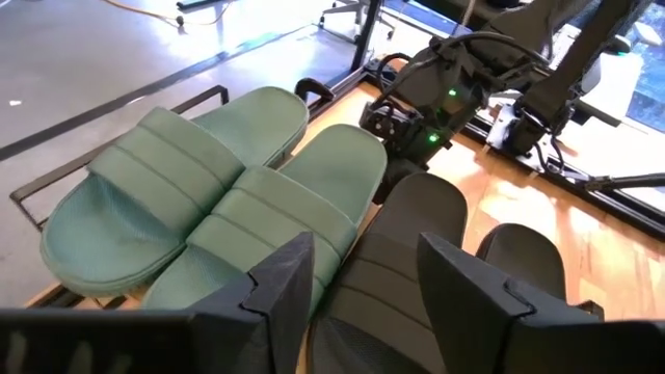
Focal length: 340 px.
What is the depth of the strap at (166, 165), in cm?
22.2
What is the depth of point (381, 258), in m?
0.213
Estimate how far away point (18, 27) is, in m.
1.888
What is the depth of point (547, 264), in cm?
28.8
